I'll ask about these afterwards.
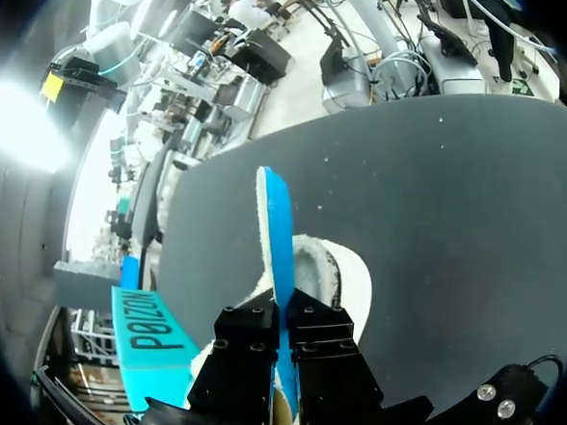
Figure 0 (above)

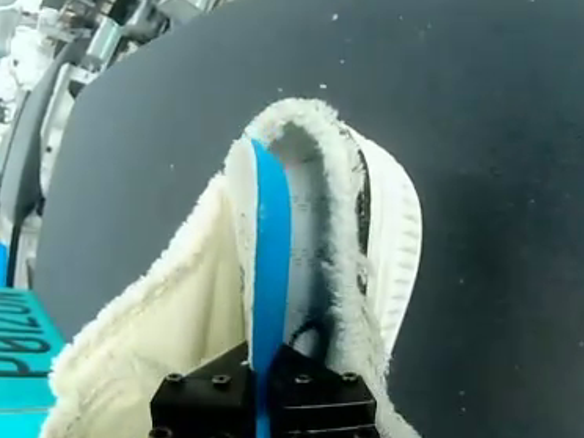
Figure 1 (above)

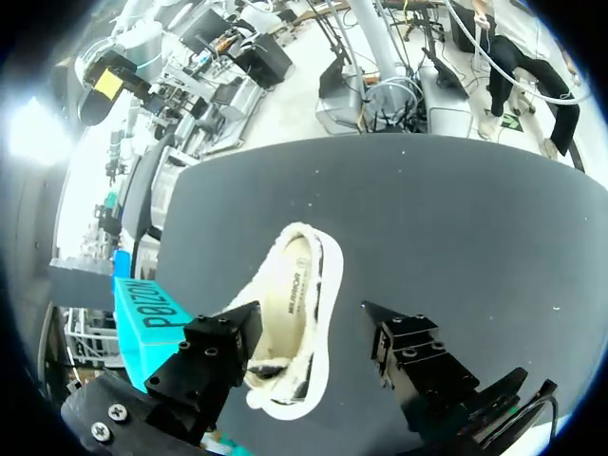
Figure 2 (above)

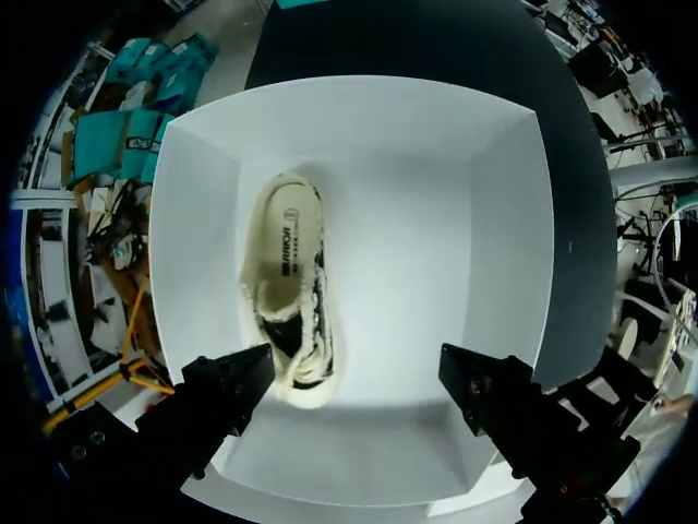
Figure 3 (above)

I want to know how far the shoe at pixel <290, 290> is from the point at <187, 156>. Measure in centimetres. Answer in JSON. {"value_cm": 17.4}
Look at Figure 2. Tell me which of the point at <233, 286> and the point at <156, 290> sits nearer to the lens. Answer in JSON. {"value": "point at <233, 286>"}
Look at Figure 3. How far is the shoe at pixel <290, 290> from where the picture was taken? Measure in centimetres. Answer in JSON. {"value_cm": 23.5}
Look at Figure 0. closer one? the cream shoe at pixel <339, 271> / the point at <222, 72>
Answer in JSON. {"value": "cream shoe at pixel <339, 271>"}
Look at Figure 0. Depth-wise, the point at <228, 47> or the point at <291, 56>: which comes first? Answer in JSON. {"value": "point at <228, 47>"}
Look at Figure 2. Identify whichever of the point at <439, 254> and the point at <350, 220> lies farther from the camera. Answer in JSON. {"value": "point at <350, 220>"}
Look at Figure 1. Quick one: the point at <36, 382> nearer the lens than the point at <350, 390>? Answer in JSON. {"value": false}
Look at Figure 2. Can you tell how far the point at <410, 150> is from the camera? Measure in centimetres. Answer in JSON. {"value_cm": 22.2}
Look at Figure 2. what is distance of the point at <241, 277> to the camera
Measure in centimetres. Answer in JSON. {"value_cm": 31.2}
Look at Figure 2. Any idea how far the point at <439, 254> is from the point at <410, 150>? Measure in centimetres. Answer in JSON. {"value_cm": 13.6}
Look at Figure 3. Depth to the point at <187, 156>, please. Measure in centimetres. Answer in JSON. {"value_cm": 14.9}
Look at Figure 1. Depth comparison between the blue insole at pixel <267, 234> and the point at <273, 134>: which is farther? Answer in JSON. {"value": "point at <273, 134>"}
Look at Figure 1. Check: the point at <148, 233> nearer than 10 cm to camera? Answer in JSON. {"value": false}
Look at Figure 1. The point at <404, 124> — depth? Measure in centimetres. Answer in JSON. {"value_cm": 14.2}
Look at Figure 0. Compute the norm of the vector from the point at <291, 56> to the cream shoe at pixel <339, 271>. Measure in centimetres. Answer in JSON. {"value_cm": 251.1}
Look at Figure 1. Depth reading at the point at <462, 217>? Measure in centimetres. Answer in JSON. {"value_cm": 12.1}
